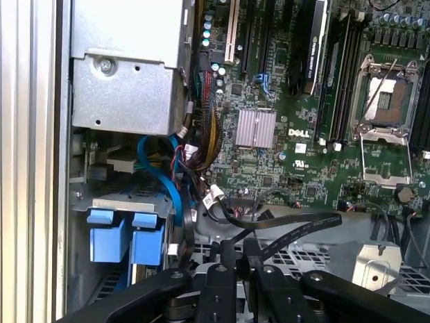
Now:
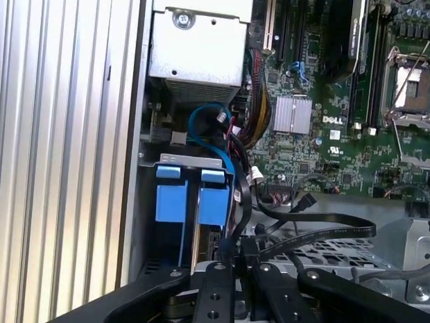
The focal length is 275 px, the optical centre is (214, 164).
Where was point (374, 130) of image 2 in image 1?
[339, 145]
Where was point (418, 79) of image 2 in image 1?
[392, 90]
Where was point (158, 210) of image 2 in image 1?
[92, 252]
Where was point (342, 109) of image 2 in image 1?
[309, 122]
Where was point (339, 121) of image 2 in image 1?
[305, 134]
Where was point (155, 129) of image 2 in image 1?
[90, 169]
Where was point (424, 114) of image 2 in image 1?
[396, 127]
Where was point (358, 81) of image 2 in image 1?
[326, 94]
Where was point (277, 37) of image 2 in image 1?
[239, 47]
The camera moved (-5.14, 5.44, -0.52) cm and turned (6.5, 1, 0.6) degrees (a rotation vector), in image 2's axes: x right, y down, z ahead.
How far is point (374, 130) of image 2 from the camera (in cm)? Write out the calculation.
In image 1: (339, 145)
Lens distortion: small
Corrected for the turn = (339, 145) rotated by (-6.5, -1, -0.6) degrees = (333, 175)
Parallax in y = 175 − 130 = 45 px
Pixels from centre = 175 − 164 = 11 px
Depth = (focal length × move down − pixels from centre × move ahead) ÷ parallax = (275 × 5.44 − 11 × (-0.52)) ÷ 45 = (1496 − (-5.72)) ÷ 45 = 1501.72 ÷ 45 = 33.4 cm
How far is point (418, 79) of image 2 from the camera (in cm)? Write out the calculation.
In image 1: (392, 90)
Lens distortion: small
Corrected for the turn = (392, 90) rotated by (-6.5, -1, -0.6) degrees = (381, 121)
Parallax in y = 121 − 79 = 42 px
Pixels from centre = 121 − 164 = -43 px
Depth = (focal length × move down − pixels from centre × move ahead) ÷ parallax = (275 × 5.44 − (-43) × (-0.52)) ÷ 42 = (1496 − 22.36) ÷ 42 = 1473.64 ÷ 42 = 35.1 cm
